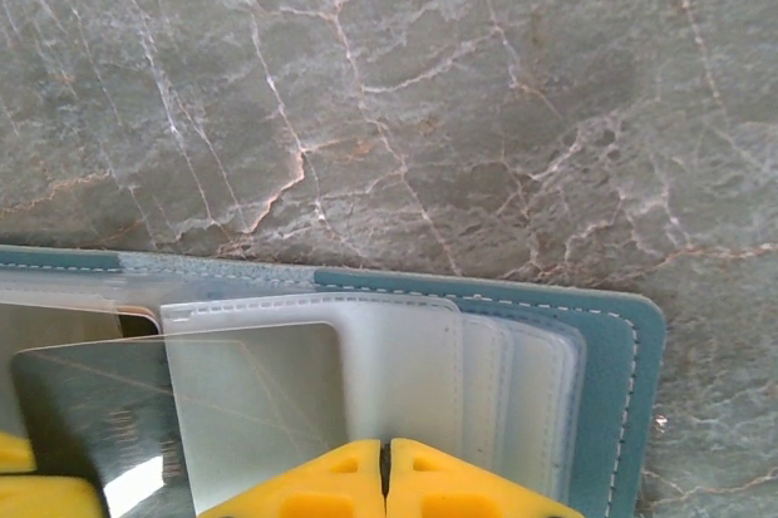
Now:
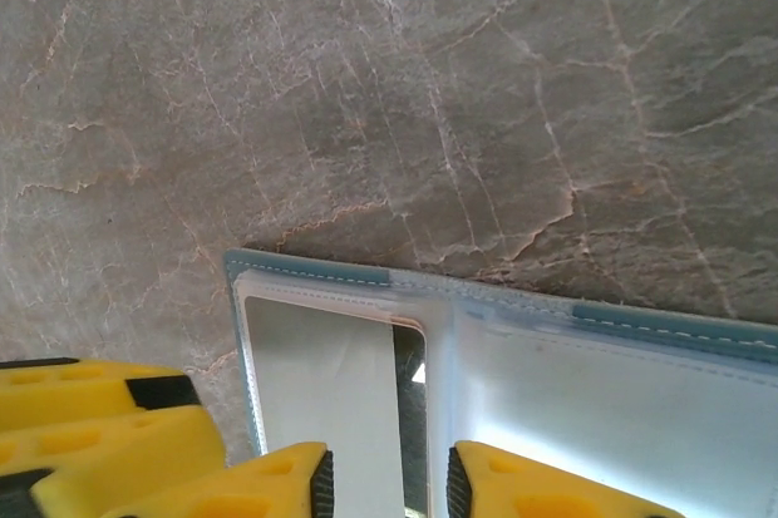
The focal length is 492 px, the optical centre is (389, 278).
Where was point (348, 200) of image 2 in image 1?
[64, 171]
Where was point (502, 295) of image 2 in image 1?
[244, 269]
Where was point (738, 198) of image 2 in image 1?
[450, 155]
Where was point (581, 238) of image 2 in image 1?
[316, 204]
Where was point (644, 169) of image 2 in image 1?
[366, 127]
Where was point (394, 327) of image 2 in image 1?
[121, 318]
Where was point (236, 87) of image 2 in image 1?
out of view
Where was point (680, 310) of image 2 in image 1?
[414, 273]
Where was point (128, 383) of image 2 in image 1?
moved
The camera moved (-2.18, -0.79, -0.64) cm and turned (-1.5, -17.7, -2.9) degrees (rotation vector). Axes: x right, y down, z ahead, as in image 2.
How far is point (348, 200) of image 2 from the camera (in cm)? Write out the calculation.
In image 1: (64, 171)
Lens distortion: small
With the camera's turn undone = (64, 171) rotated by (1.5, 17.7, 2.9) degrees = (254, 162)
Disparity in x = 254 - 348 = -94 px
Pixels from centre = 254 - 389 = -135 px
Depth = (focal length * move right - pixels from centre * move ahead) / disparity = (492 * (-2.18) - (-135) * (-0.64)) / (-94) = (-1072.56 - 86.4) / (-94) = -1158.96 / (-94) = 12.3 cm
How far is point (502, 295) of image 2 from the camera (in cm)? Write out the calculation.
In image 1: (244, 269)
Lens distortion: small
With the camera's turn undone = (244, 269) rotated by (1.5, 17.7, 2.9) degrees = (401, 253)
Disparity in x = 401 - 502 = -101 px
Pixels from centre = 401 - 389 = 12 px
Depth = (focal length * move right - pixels from centre * move ahead) / disparity = (492 * (-2.18) - 12 * (-0.64)) / (-101) = (-1072.56 - (-7.68)) / (-101) = -1064.88 / (-101) = 10.5 cm
